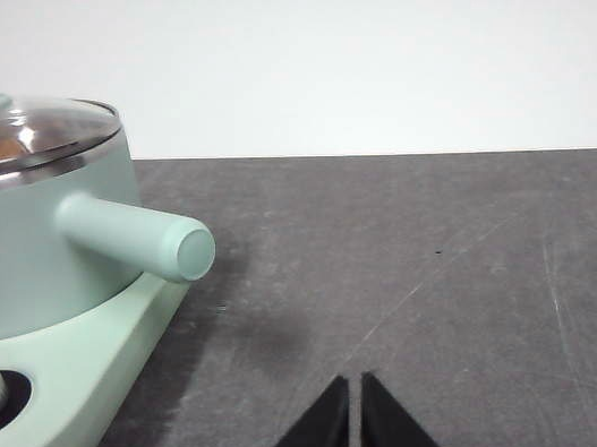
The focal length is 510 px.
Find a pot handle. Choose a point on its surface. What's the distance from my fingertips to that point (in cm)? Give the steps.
Where the fingertips would meet: at (356, 392), depth ≈ 12.3 cm
Pot handle: at (170, 246), depth ≈ 23.2 cm
Ahead = object depth - fingertip depth = 23.2 - 12.3 = 10.9 cm
Right of the fingertips ≈ -8.3 cm
Down from the fingertips ≈ -4.1 cm
Distance = sqrt(ahead^2 + right^2 + down^2) = sqrt(10.9^2 + (-8.3)^2 + (-4.1)^2) = 14.3 cm
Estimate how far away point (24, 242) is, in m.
0.26
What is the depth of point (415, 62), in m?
0.66
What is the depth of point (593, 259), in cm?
44.6
